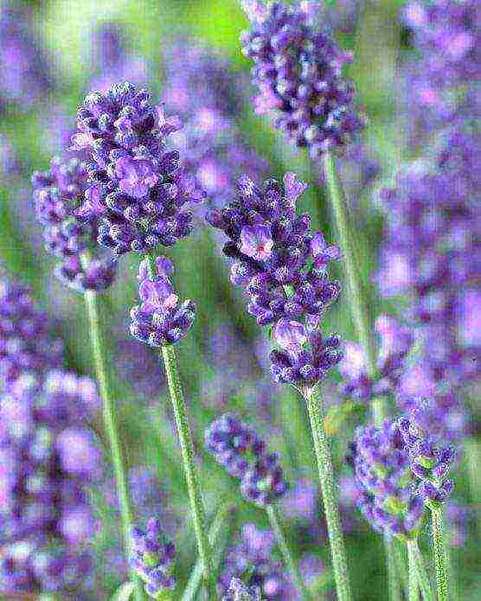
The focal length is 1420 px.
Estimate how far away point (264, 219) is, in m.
0.310
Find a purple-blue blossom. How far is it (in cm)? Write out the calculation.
Location: (246, 459)
Edges: (215, 420), (278, 498)
Size in the image = sqrt((278 - 215)^2 + (498 - 420)^2) = 100 px
Physical size ≈ 2.6 cm
Distance = focal length * physical size / size in the image = 1420 * 2.6 / 100 = 36.9 cm
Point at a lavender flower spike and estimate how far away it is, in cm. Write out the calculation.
Location: (133, 171)
Edges: (111, 88), (152, 247)
Size in the image = sqrt((152 - 111)^2 + (247 - 88)^2) = 164 px
Physical size ≈ 3.6 cm
Distance = focal length * physical size / size in the image = 1420 * 3.6 / 164 = 31.2 cm
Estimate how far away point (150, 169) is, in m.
0.304
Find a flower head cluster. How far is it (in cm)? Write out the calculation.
Location: (283, 273)
Edges: (248, 178), (314, 382)
Size in the image = sqrt((314 - 248)^2 + (382 - 178)^2) = 214 px
Physical size ≈ 4.7 cm
Distance = focal length * physical size / size in the image = 1420 * 4.7 / 214 = 31.2 cm
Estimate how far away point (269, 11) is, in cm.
37.0
